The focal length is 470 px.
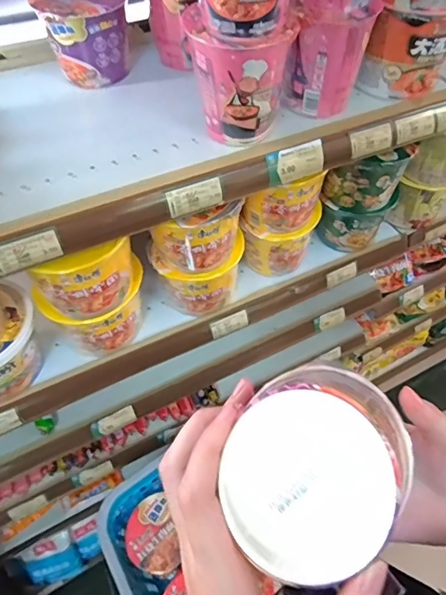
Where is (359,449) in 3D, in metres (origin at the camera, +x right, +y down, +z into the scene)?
(0.063, 0.069, 0.221)

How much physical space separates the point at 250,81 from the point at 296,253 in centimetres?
31.9

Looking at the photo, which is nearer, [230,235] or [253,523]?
[253,523]

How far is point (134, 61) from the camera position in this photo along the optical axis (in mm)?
598

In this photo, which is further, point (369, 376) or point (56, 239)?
point (369, 376)

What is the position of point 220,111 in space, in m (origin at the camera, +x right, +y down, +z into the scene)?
(-0.002, -0.191, 0.472)

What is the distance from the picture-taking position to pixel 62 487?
34.98 inches

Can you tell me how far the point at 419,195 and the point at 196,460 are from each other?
649 millimetres

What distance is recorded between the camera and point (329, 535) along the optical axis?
8.59 inches

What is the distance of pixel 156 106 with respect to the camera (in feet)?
1.831

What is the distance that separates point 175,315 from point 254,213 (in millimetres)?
193

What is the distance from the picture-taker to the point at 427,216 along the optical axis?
0.768 meters

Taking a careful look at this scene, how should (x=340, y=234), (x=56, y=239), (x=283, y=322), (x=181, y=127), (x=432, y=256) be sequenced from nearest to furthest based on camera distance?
1. (x=56, y=239)
2. (x=181, y=127)
3. (x=340, y=234)
4. (x=283, y=322)
5. (x=432, y=256)

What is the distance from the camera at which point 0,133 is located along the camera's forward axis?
523 mm

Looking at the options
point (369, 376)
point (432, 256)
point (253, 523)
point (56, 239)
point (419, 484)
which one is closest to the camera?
point (253, 523)

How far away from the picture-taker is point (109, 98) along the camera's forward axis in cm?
57.4

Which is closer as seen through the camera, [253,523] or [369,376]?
[253,523]

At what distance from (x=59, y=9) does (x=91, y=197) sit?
0.227 metres

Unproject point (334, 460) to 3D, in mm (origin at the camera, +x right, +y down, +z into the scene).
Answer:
(53, 75, 226)

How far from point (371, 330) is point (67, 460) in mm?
708

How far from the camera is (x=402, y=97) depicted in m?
0.550

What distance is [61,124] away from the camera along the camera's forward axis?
0.537 m

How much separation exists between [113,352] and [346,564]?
1.665 ft
